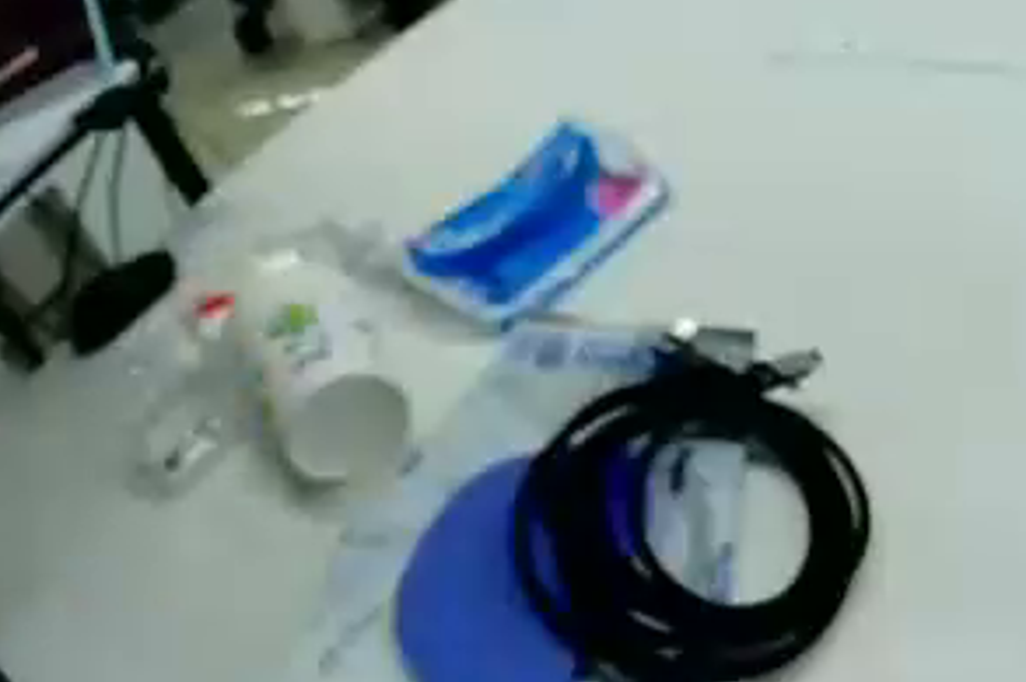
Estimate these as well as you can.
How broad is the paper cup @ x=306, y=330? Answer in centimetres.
4.7
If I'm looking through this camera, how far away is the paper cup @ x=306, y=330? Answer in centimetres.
28.6
